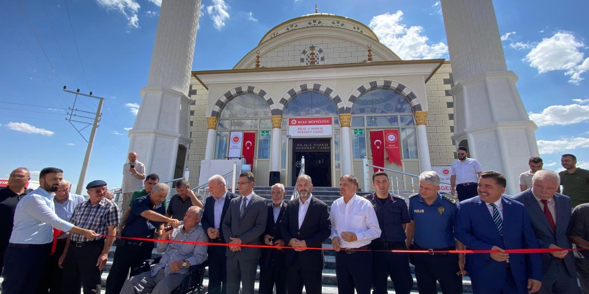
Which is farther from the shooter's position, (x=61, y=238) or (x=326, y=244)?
(x=326, y=244)

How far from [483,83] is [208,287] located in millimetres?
10406

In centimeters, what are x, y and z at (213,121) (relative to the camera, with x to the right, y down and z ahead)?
(-342, -110, 1015)

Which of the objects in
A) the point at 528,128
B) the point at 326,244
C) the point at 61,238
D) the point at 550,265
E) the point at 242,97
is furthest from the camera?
the point at 242,97

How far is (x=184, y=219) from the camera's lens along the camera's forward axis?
124 inches

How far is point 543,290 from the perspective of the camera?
2395 mm

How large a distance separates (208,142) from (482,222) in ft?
30.7

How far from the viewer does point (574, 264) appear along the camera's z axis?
7.95 feet

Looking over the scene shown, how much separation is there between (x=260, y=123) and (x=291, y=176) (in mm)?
2627

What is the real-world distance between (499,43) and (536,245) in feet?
32.2

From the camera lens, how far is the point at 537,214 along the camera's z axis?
95.9 inches

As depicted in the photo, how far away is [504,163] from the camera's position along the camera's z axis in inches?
305

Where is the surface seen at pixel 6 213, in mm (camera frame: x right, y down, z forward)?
(-3645, 846, 3045)

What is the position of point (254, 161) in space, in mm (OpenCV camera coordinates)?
(-1648, 575, 9859)

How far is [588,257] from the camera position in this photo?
2.42 m

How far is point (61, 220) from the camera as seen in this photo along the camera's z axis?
2.65 metres

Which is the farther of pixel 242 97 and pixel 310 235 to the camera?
pixel 242 97

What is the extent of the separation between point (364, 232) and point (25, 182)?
4522mm

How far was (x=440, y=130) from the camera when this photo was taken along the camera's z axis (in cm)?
1037

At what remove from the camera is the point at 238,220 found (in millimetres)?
2961

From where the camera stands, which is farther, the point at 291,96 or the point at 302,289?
the point at 291,96

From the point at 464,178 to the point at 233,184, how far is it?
6.06m

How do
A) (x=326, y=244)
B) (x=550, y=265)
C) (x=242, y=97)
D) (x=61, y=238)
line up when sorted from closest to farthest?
(x=550, y=265)
(x=61, y=238)
(x=326, y=244)
(x=242, y=97)
